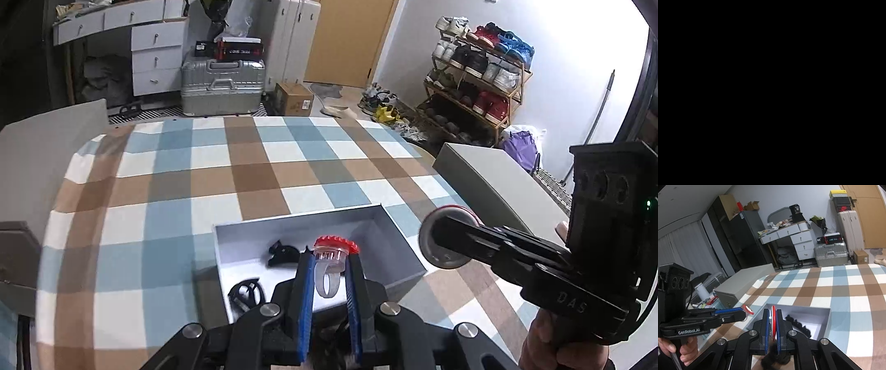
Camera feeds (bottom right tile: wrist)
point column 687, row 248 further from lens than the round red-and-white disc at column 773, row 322 yes
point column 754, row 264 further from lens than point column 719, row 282 yes
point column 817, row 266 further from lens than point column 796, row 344 yes
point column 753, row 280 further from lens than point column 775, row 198 no
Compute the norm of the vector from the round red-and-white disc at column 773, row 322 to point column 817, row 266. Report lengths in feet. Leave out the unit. 5.2
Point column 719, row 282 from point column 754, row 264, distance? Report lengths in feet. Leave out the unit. 3.1
